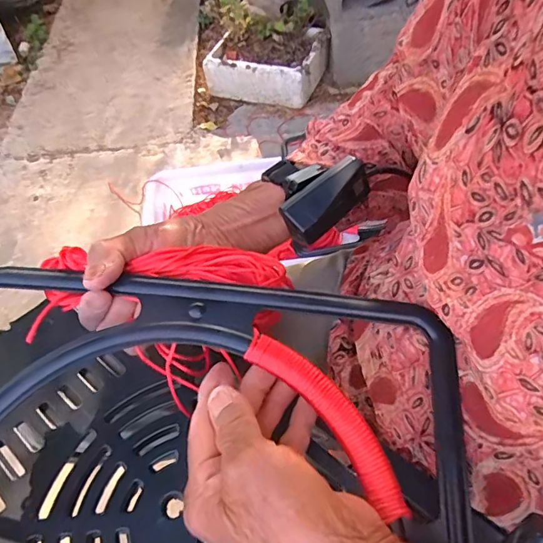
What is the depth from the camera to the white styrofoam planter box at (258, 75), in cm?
133.4
